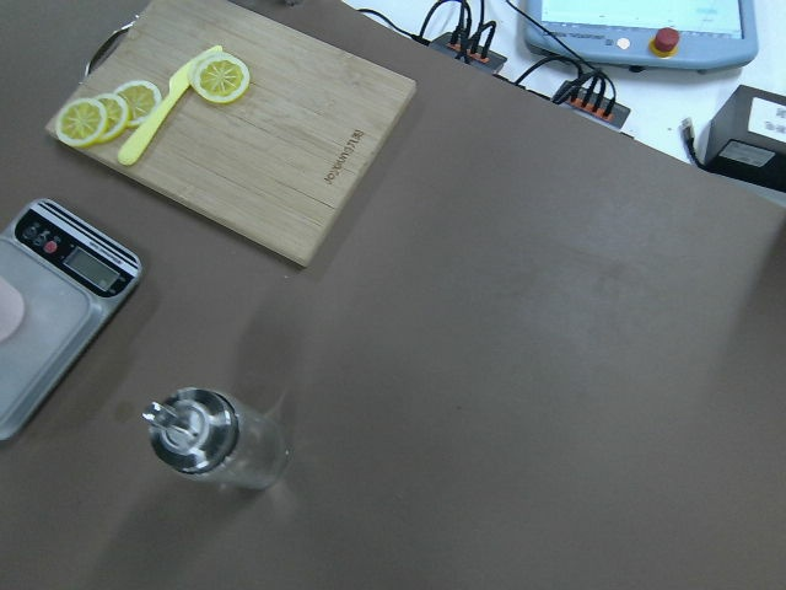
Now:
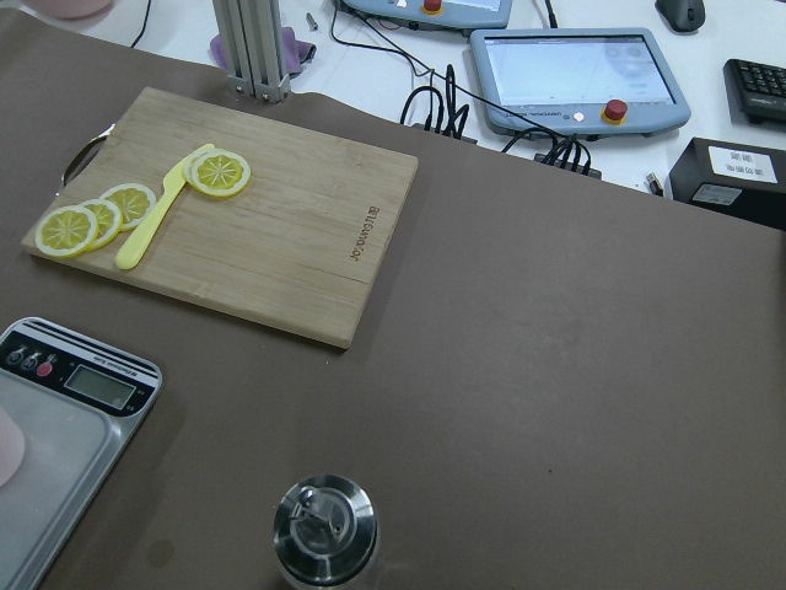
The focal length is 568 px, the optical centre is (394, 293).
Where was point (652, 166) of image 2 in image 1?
[695, 109]
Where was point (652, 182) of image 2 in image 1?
[686, 128]
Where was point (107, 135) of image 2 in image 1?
[129, 28]
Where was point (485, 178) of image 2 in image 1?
[483, 111]
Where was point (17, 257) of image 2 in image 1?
[43, 140]
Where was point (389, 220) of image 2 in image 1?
[370, 147]
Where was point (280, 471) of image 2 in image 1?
[227, 363]
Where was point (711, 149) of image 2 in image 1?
[756, 101]
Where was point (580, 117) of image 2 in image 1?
[625, 44]
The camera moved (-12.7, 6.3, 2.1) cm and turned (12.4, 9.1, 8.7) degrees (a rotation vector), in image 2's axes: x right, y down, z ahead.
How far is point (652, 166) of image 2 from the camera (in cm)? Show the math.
Match in image 1: (695, 109)
Lens distortion: small
Without the rotation = (695, 109) rotated by (-12.4, -9.1, -8.7) degrees = (558, 213)
Shift in x = 558 - 652 = -94 px
Pixels from centre = 558 - 394 = 164 px
Depth = (focal length × move right - pixels from centre × move ahead) / shift = (568 × (-12.7) - 164 × 2.1) / (-94) = (-7213.6 - 344.4) / (-94) = -7558 / (-94) = 80.4 cm
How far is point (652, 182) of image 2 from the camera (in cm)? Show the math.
Match in image 1: (686, 128)
Lens distortion: small
Without the rotation = (686, 128) rotated by (-12.4, -9.1, -8.7) degrees = (554, 230)
Shift in x = 554 - 652 = -98 px
Pixels from centre = 554 - 394 = 160 px
Depth = (focal length × move right - pixels from centre × move ahead) / shift = (568 × (-12.7) - 160 × 2.1) / (-98) = (-7213.6 - 336) / (-98) = -7549.6 / (-98) = 77.0 cm
